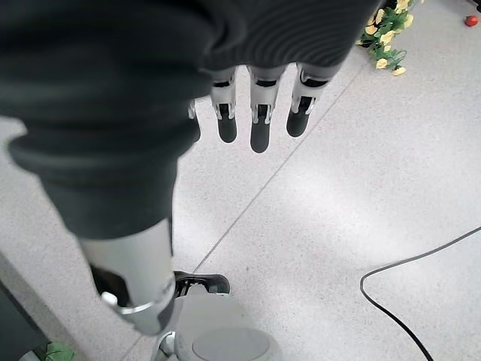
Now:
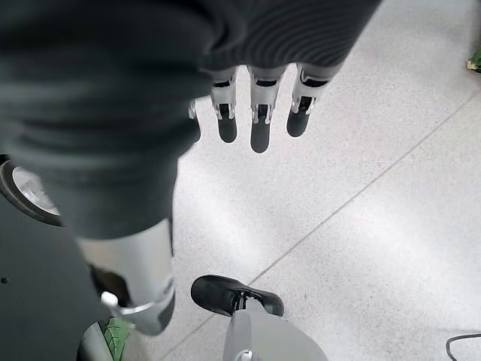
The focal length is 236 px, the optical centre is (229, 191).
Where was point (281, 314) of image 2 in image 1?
[227, 291]
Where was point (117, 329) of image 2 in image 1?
[59, 353]
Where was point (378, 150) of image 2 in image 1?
hidden
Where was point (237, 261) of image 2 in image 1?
[179, 252]
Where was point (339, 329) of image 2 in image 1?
[279, 290]
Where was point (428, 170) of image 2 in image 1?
[332, 138]
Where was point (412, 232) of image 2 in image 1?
[326, 193]
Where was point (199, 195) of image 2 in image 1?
hidden
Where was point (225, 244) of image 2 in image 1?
hidden
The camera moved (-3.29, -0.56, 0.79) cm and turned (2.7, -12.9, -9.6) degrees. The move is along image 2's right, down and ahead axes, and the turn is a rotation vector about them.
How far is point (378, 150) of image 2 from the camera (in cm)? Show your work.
Match in image 1: hidden, so can't triangulate
Depth ≈ 56.5 cm
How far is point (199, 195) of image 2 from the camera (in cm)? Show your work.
Match in image 1: hidden, so can't triangulate
Depth ≈ 62.0 cm
